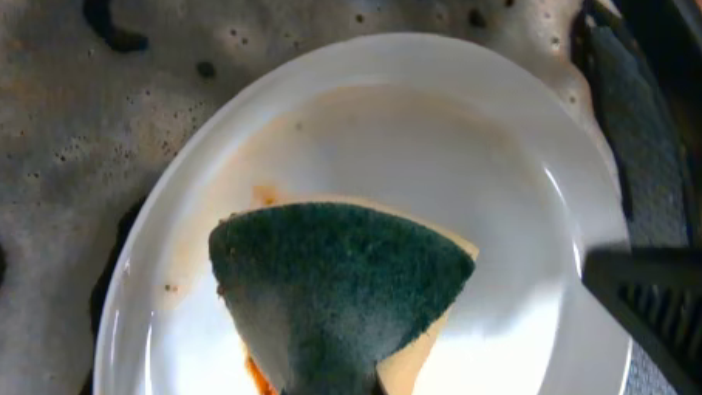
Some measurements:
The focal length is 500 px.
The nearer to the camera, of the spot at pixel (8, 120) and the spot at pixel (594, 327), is the spot at pixel (8, 120).
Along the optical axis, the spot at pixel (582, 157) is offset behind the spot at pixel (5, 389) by 77 millimetres.
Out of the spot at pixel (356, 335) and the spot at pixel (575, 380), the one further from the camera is the spot at pixel (575, 380).
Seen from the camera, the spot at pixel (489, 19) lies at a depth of 185 millimetres.
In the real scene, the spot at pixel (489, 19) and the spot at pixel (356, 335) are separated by 142 millimetres, point to point.
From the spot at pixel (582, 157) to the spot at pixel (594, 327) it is 73 millimetres.
